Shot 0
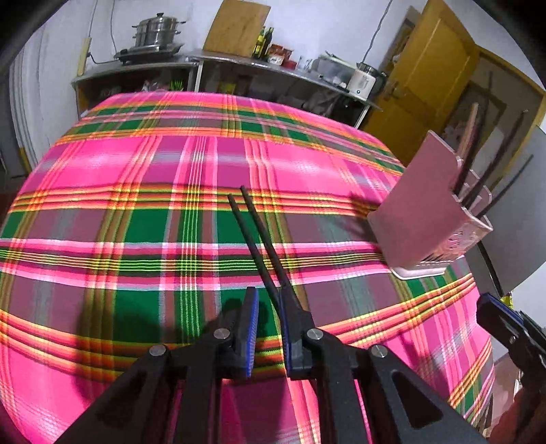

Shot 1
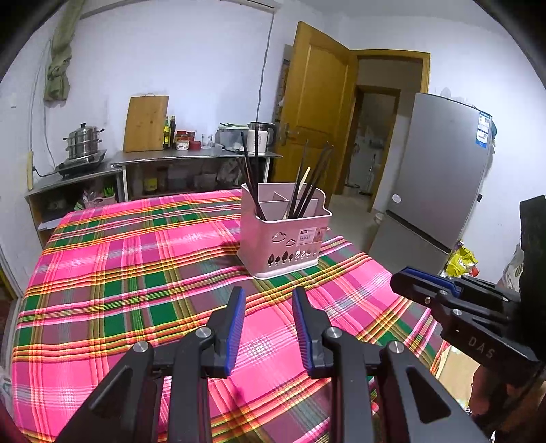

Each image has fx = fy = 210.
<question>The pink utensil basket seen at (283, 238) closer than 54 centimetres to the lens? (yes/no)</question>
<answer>yes</answer>
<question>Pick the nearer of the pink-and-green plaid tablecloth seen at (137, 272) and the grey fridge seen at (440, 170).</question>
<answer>the pink-and-green plaid tablecloth</answer>
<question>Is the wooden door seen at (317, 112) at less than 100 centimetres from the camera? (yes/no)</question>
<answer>no</answer>
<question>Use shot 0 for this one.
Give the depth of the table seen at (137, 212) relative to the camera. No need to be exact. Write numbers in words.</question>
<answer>sixteen centimetres</answer>
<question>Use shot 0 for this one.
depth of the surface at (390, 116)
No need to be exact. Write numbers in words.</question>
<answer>one hundred seventeen centimetres</answer>
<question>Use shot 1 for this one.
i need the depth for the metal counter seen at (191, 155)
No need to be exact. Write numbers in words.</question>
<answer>one hundred twenty-one centimetres</answer>
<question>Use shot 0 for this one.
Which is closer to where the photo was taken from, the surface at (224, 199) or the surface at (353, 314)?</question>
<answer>the surface at (353, 314)</answer>
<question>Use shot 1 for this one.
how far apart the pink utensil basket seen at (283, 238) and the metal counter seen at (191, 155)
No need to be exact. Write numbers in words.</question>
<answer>one hundred fifteen centimetres</answer>
